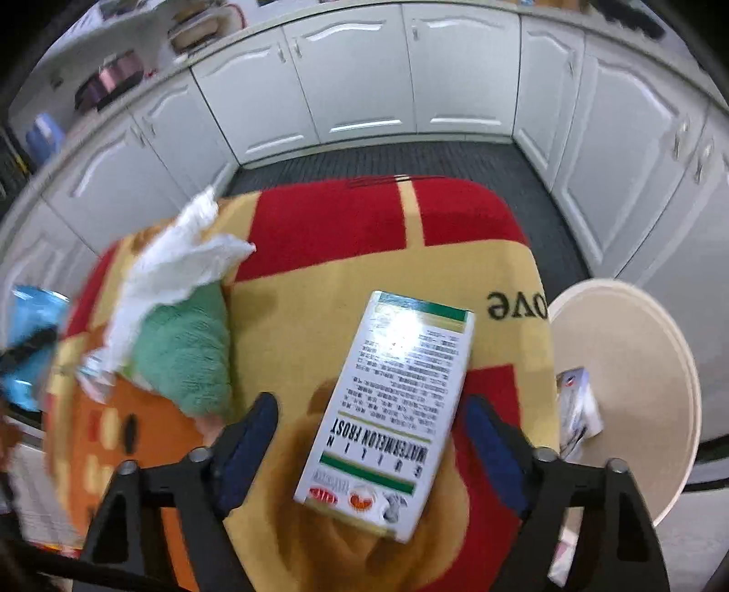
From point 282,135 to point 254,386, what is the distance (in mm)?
1351

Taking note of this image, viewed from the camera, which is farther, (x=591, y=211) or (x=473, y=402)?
(x=591, y=211)

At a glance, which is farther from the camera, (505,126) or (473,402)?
(505,126)

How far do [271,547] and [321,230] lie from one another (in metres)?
0.21

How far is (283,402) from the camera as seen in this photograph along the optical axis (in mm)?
147

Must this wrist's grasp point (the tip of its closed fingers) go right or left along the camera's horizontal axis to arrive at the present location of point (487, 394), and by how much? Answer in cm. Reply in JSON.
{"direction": "right", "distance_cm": 6.0}

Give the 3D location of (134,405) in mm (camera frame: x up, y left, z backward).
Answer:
(-66, 186, -161)

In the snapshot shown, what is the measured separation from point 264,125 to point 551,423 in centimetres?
144.4

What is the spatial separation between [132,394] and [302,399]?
159 mm

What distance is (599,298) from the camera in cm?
21.5

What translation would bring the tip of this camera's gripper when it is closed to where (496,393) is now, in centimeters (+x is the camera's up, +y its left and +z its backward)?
(0.1, -6.5, -0.1)

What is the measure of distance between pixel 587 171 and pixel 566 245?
26.6 centimetres

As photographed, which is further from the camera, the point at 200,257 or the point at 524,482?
the point at 200,257

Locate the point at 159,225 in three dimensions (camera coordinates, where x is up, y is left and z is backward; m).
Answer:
(0.121, 0.256, -0.262)

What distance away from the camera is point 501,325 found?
0.475 feet

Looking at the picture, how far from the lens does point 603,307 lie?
0.737 feet

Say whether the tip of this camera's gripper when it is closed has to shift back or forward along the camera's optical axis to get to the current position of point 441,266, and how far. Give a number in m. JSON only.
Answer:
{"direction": "forward", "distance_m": 0.037}

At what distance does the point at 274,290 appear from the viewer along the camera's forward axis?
0.18 metres

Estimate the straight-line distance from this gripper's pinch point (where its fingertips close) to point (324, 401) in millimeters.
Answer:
28

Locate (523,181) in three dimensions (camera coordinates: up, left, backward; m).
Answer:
(0.569, -0.626, -0.894)

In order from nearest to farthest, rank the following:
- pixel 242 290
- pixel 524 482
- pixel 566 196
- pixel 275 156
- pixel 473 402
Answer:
pixel 524 482, pixel 473 402, pixel 242 290, pixel 566 196, pixel 275 156

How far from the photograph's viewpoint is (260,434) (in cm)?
9.0

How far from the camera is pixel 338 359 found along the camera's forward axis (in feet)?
0.50

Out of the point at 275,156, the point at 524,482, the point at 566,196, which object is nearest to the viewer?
the point at 524,482

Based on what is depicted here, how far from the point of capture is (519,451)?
0.07m

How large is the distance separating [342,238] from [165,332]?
13.0cm

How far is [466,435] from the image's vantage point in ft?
0.41
